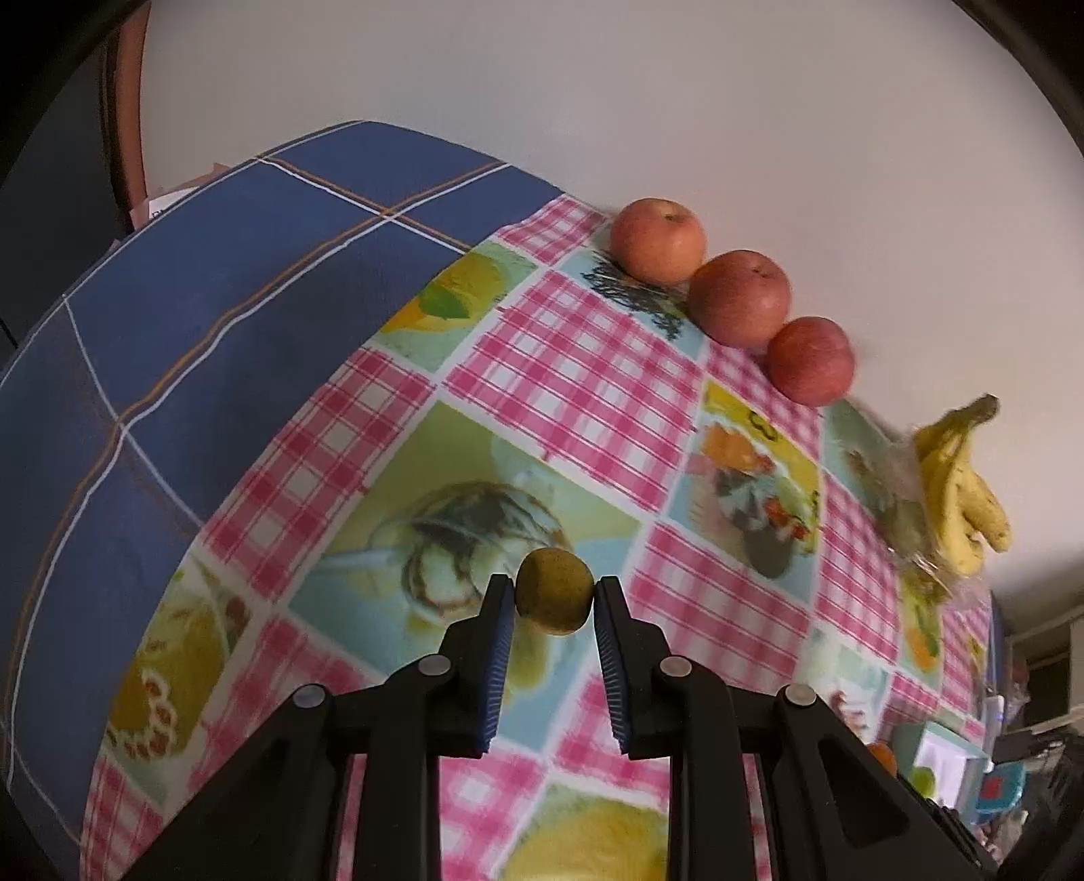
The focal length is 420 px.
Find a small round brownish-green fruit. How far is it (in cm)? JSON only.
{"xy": [555, 585], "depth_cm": 11.2}
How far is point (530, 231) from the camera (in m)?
0.268
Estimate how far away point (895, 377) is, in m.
0.301
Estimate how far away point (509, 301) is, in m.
0.224
